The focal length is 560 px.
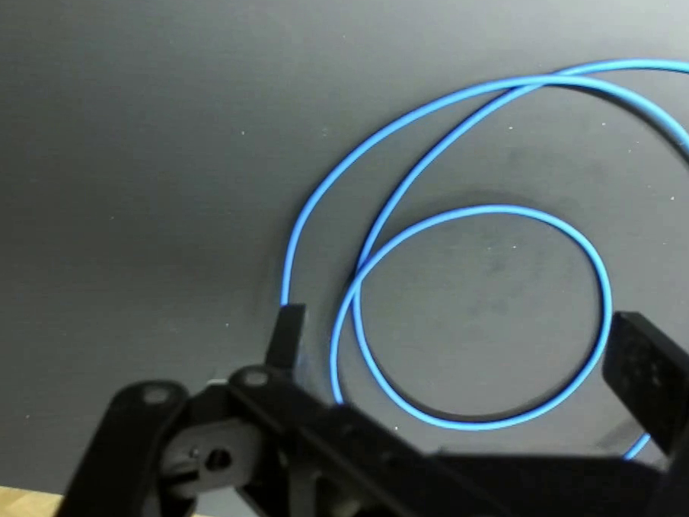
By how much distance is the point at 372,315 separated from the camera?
0.430 metres

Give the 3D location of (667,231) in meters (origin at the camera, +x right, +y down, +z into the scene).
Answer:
(0.241, -0.020, 0.413)

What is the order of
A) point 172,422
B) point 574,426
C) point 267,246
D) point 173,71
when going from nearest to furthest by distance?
1. point 172,422
2. point 173,71
3. point 267,246
4. point 574,426

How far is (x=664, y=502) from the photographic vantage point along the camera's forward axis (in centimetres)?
7.4

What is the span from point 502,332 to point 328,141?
0.203 meters

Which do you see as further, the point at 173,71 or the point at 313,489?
the point at 173,71

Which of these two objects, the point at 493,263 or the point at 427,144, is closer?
the point at 427,144

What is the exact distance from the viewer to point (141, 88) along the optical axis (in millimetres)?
360

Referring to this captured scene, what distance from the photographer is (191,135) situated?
37.3 cm

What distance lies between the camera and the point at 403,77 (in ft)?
1.198

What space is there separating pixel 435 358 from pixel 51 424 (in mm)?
314

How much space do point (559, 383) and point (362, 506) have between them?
42.4 centimetres

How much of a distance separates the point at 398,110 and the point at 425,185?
0.055m

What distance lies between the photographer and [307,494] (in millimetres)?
97

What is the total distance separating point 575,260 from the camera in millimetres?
419

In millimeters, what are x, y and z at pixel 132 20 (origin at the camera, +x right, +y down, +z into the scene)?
(-129, -145, 346)

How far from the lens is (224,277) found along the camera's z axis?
413 millimetres

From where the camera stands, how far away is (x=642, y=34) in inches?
14.24

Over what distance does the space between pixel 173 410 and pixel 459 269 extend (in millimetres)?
336

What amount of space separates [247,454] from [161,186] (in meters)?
0.303

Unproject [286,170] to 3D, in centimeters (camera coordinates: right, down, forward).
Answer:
(-4.0, -6.1, 38.4)

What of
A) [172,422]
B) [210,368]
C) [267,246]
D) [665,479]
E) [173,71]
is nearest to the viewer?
[665,479]

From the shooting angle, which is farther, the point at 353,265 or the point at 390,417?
the point at 390,417
